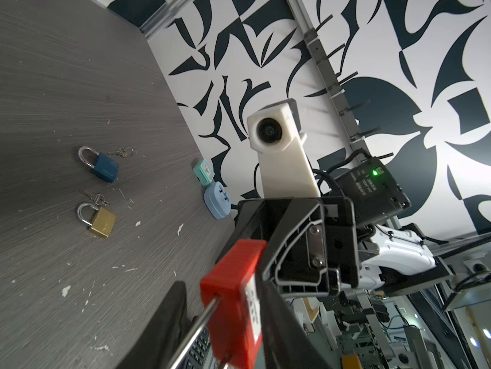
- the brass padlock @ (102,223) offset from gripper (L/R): Left by 168 mm
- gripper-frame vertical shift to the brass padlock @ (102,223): Down by 102 mm
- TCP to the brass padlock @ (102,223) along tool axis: 177 mm
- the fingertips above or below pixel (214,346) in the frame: Above
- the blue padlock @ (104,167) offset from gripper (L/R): Left by 184 mm
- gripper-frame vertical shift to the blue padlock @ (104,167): Down by 48 mm
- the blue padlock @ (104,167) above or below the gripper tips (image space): Above
